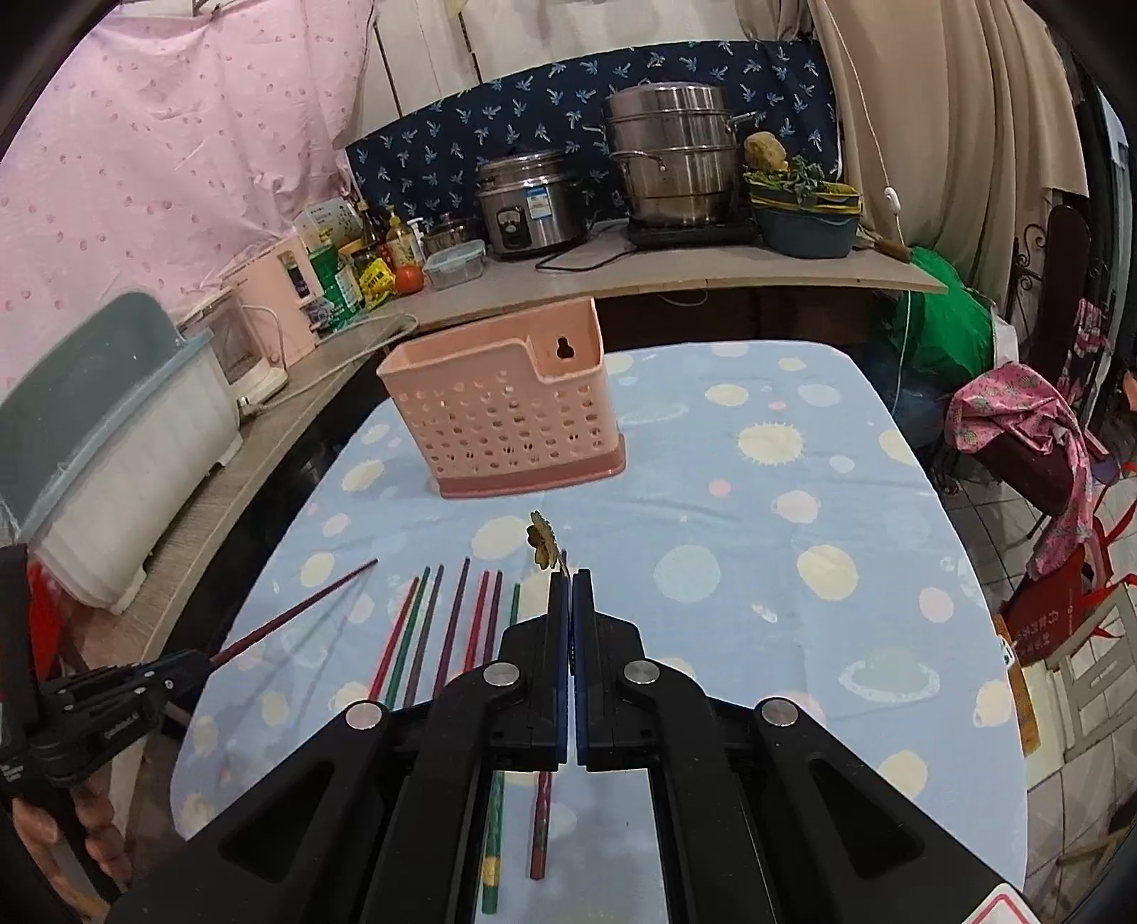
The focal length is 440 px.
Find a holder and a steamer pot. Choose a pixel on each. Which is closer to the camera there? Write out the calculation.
Holder: pixel (505, 406), depth ≈ 34.9 cm
Steamer pot: pixel (672, 153), depth ≈ 67.1 cm
Depths: 34.9 < 67.1
Closer: holder
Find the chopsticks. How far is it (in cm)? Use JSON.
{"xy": [451, 632], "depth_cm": 30.7}
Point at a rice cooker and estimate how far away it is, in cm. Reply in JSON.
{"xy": [530, 203], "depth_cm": 85.6}
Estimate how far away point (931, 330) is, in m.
0.669
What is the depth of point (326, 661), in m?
0.307
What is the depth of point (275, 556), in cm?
42.8
